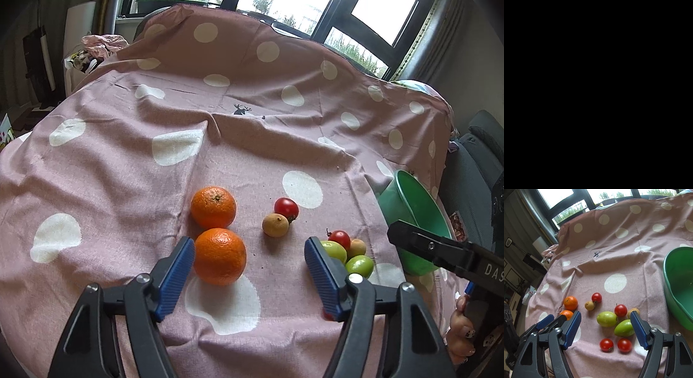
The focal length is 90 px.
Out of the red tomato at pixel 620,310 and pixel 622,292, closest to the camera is the red tomato at pixel 620,310.
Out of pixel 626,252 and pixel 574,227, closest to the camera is pixel 626,252.
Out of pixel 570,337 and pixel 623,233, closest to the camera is pixel 570,337.
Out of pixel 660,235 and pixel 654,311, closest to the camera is pixel 654,311.
